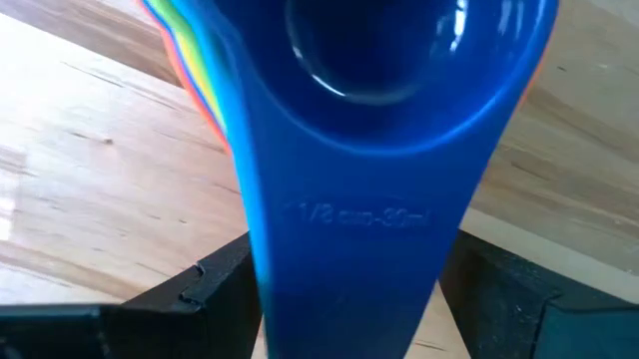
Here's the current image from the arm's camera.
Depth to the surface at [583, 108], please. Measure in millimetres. Around 131 millimetres.
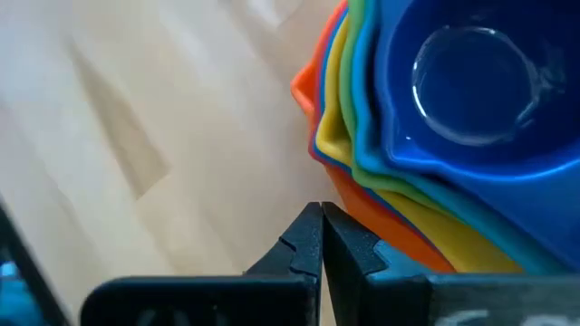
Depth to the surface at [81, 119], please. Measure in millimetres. Around 190 millimetres.
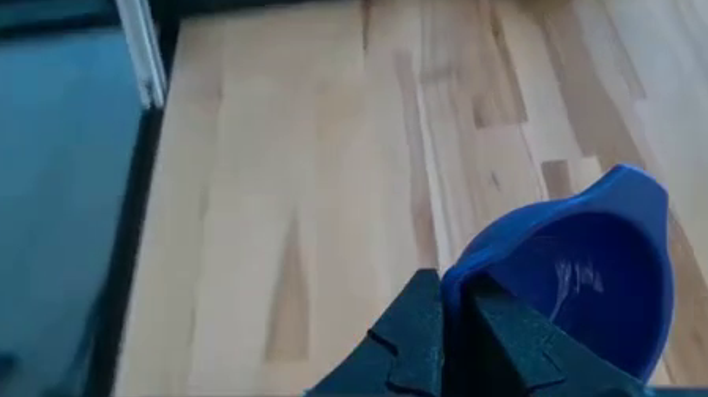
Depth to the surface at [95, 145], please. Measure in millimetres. Around 475 millimetres.
